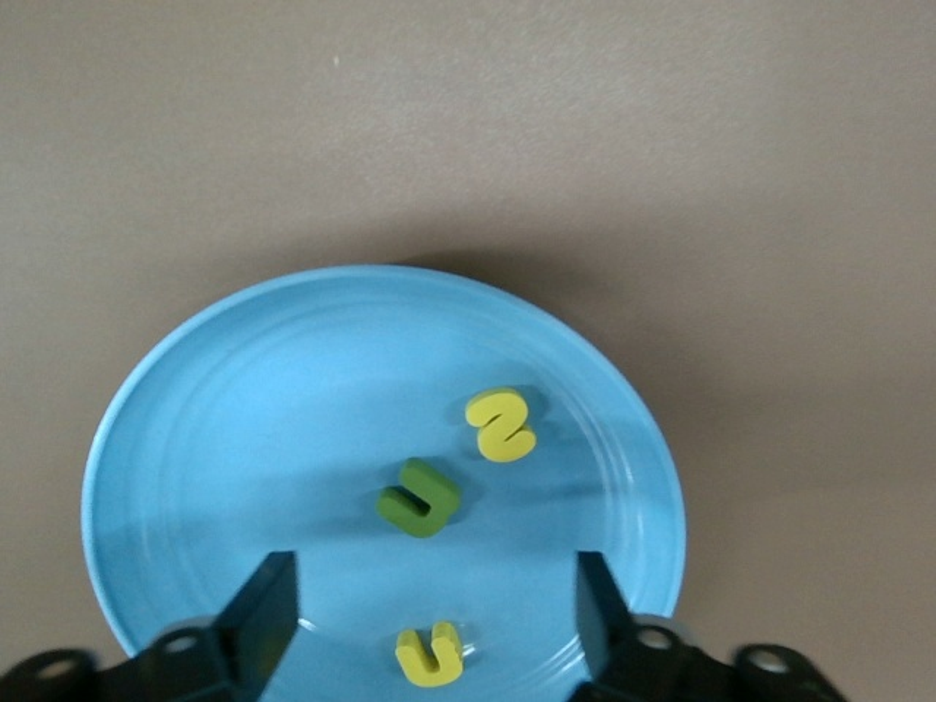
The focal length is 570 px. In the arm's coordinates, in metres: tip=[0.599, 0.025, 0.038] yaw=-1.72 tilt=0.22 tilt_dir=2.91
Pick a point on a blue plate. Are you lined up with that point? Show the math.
Blue plate: pixel (255, 438)
Going straight down, the gripper lands at: (443, 511)
Offset right in the image ≈ -0.064 m
Offset up in the image ≈ 0.027 m
Image right, in the arm's axes = (cos(yaw), sin(yaw)) = (cos(-1.72), sin(-1.72)) = (-0.149, -0.989)
Image up, in the arm's axes = (-sin(yaw), cos(yaw)) = (0.989, -0.149)
Move = offset right × image right + offset up × image up = -0.064 × (-0.149, -0.989) + 0.027 × (0.989, -0.149) = (0.036, 0.059) m
New position = tip + move = (0.599, 0.025) + (0.036, 0.059) = (0.635, 0.084) m
Length of the move = √(0.036² + 0.059²) = 0.069 m
Lined up (within 0.02 m)? 0.069 ≥ 0.02, so no
